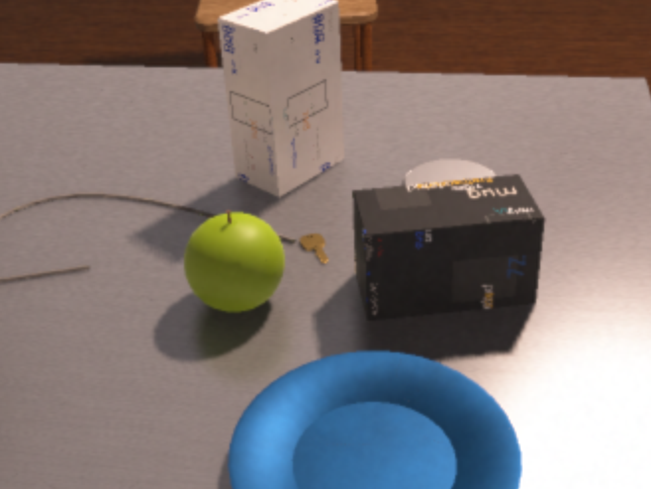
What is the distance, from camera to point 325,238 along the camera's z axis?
2.515 ft

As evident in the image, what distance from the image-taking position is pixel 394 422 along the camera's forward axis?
58.6cm

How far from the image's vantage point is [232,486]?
1.755ft

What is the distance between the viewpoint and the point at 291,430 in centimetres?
58.0

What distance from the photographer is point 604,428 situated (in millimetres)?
580

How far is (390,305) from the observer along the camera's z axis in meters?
0.669

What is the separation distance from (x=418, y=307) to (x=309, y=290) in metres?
0.089

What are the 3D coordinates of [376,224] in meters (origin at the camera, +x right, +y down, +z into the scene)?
(0.036, -0.014, 0.642)

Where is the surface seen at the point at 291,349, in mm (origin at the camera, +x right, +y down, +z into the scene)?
(-24, 75, 653)

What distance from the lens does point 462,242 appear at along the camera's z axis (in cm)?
64.4

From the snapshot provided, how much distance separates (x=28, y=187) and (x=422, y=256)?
416 mm

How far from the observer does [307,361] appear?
2.107 feet

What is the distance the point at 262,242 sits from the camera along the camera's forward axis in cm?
65.8

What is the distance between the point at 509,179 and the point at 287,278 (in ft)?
0.616

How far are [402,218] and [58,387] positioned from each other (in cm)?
26.8

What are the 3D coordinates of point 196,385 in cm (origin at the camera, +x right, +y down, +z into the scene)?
(-8.8, 9.7, 62.7)

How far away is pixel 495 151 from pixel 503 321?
0.255m
